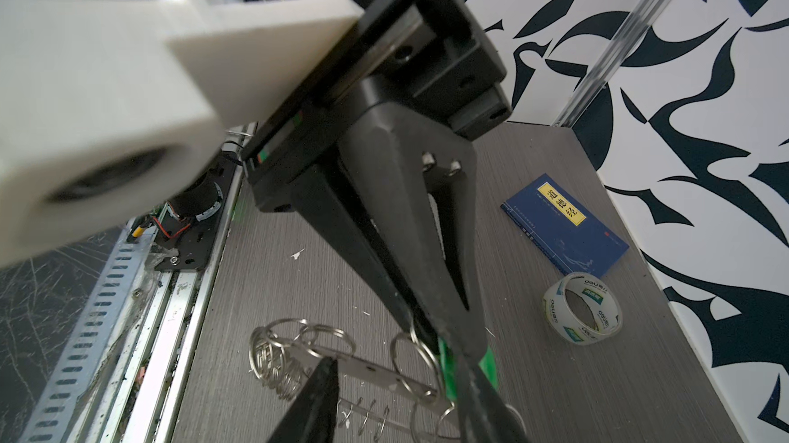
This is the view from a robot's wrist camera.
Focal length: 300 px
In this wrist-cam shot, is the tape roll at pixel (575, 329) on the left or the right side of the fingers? Right.
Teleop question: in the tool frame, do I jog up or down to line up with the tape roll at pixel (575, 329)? Down.
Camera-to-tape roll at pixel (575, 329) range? ~413 millimeters.
